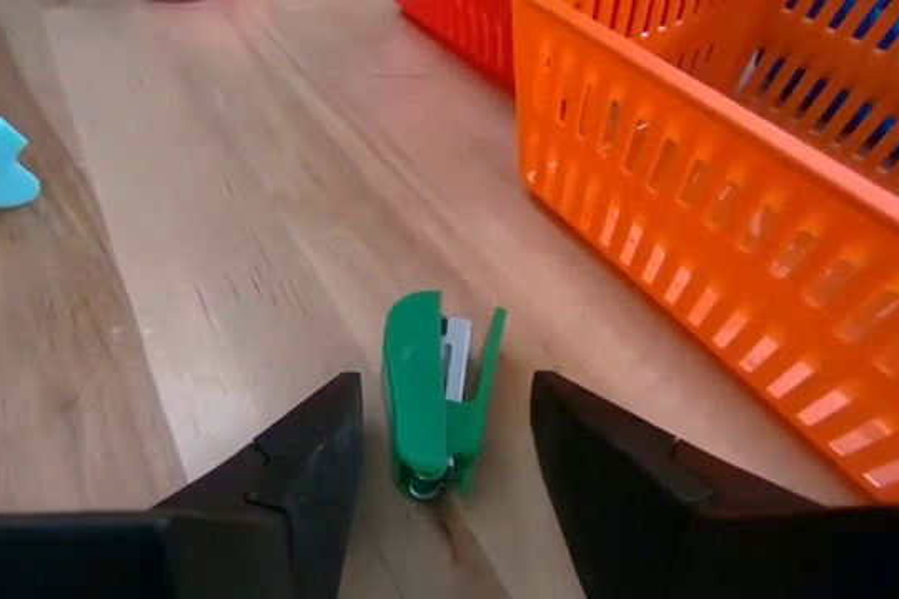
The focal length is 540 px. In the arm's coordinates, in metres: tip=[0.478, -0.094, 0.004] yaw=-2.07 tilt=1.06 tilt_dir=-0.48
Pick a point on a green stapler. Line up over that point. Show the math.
Green stapler: at (433, 391)
Where the gripper would land: (454, 391)
Offset right in the image ≈ -0.004 m
Offset up in the image ≈ -0.005 m
Image right, in the arm's axes = (cos(yaw), sin(yaw)) = (cos(-2.07), sin(-2.07)) = (-0.479, -0.878)
Image up, in the arm's axes = (-sin(yaw), cos(yaw)) = (0.878, -0.479)
Move = offset right × image right + offset up × image up = -0.004 × (-0.479, -0.878) + (-0.005) × (0.878, -0.479) = (-0.002, 0.006) m
Goal = tip + move = (0.478, -0.094) + (-0.002, 0.006) = (0.476, -0.088) m
Length of the move = √((-0.002)² + 0.006²) = 0.006 m
Lined up already (within 0.02 m)? 0.006 < 0.02, so yes
